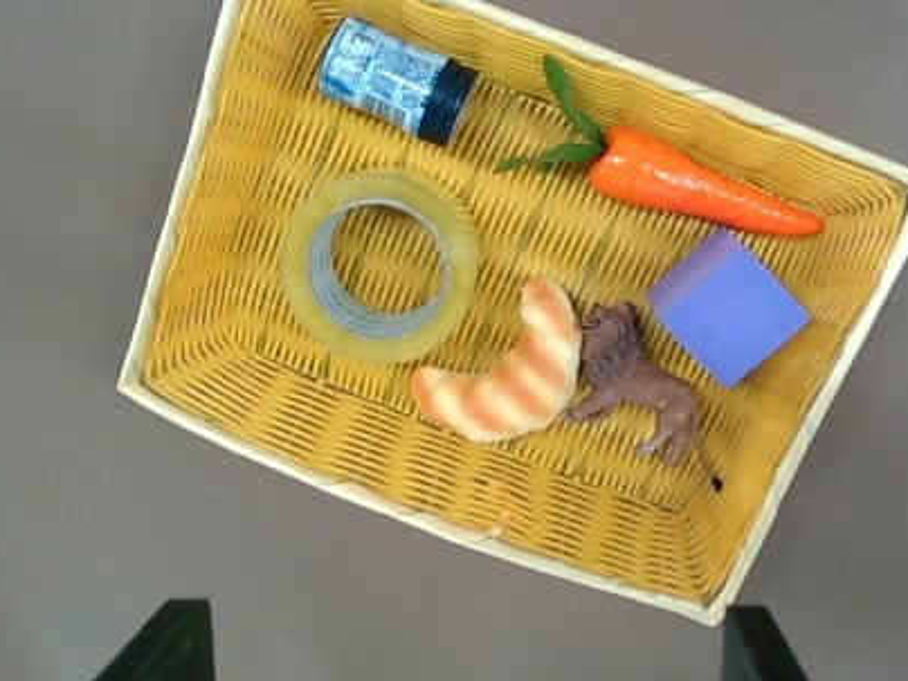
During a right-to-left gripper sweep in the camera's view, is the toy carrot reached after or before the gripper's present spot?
Before
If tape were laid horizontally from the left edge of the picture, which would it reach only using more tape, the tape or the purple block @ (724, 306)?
The purple block
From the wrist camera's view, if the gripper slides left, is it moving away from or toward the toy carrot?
Away from
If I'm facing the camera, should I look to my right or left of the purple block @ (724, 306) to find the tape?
Right
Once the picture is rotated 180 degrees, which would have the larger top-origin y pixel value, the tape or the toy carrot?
The toy carrot
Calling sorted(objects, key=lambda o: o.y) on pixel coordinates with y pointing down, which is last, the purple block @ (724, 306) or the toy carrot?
The purple block
